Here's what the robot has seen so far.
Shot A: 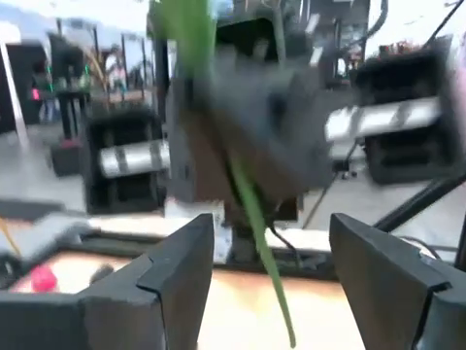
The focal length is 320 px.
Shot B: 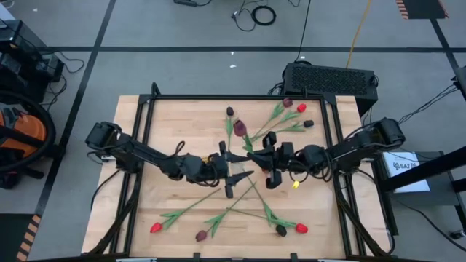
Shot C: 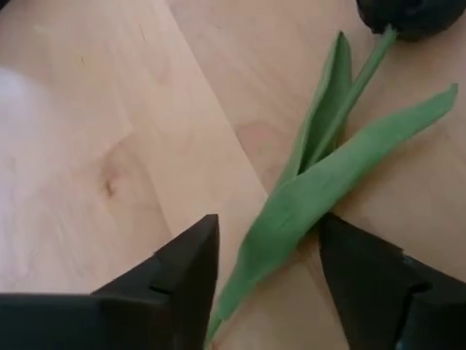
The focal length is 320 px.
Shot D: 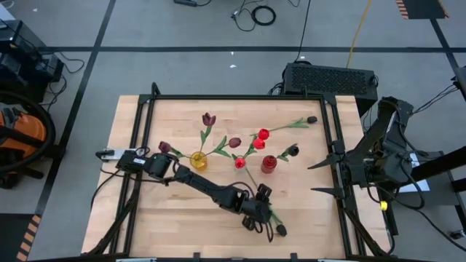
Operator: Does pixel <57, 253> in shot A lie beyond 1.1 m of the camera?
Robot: nope
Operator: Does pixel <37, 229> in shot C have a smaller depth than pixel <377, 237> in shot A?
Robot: nope
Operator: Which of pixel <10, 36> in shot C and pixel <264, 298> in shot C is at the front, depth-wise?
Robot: pixel <264, 298> in shot C
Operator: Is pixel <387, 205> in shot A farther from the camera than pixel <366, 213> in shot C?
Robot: yep
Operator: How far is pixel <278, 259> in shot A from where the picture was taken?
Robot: around 0.56 m
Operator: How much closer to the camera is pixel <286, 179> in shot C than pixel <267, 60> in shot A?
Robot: 0.08 m
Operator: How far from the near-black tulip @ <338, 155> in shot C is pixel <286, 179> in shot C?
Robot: around 0.02 m
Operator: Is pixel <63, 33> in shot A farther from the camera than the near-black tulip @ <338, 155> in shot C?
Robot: yep
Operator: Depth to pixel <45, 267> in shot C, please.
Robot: around 0.16 m
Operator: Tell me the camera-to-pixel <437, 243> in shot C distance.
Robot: around 0.08 m
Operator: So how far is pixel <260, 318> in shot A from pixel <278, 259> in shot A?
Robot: around 0.13 m
